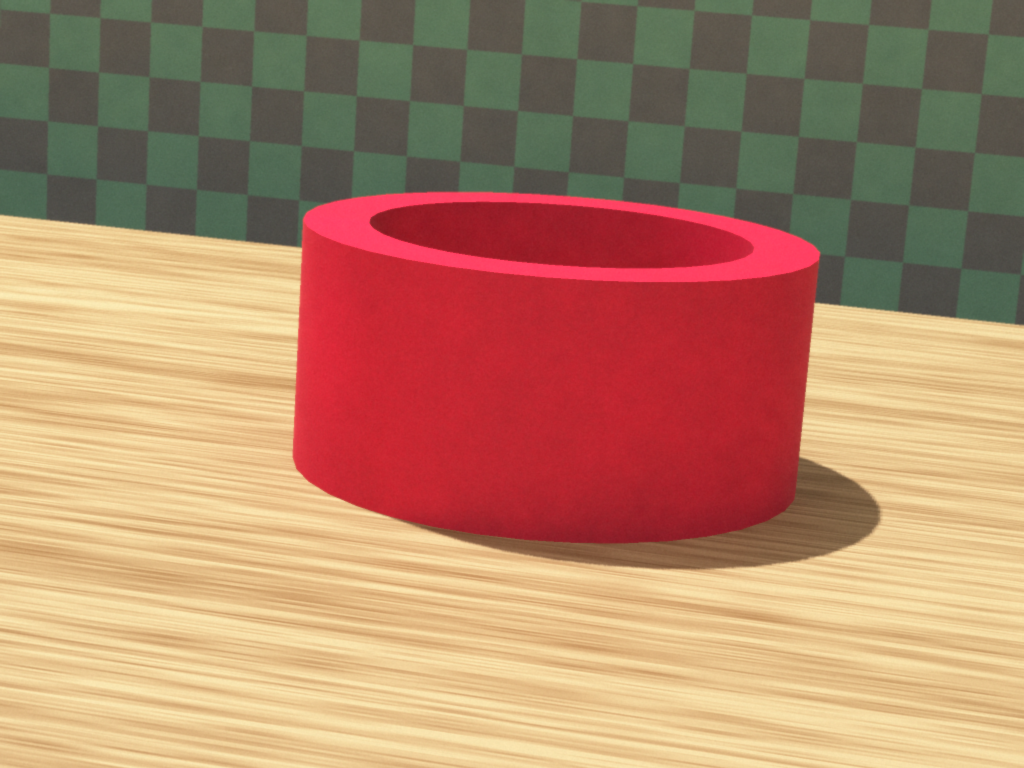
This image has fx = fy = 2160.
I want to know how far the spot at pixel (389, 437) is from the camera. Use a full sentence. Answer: The spot at pixel (389, 437) is at a depth of 15.5 inches.
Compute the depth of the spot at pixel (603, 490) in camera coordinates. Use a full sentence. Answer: The depth of the spot at pixel (603, 490) is 15.2 inches.
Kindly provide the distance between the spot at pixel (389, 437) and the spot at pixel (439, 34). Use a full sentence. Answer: The distance of the spot at pixel (389, 437) from the spot at pixel (439, 34) is about 15.4 inches.
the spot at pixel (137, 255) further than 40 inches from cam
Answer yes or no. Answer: no
